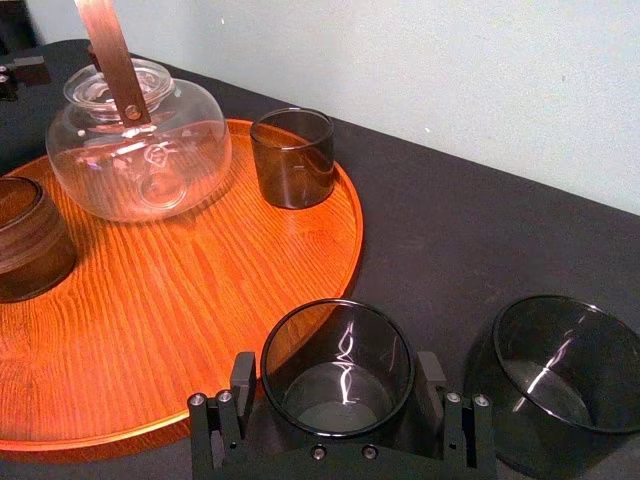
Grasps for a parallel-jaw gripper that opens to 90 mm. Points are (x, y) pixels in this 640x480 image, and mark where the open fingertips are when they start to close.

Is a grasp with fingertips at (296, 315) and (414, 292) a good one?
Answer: No

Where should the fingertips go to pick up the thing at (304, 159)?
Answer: [[250, 181], [345, 149]]

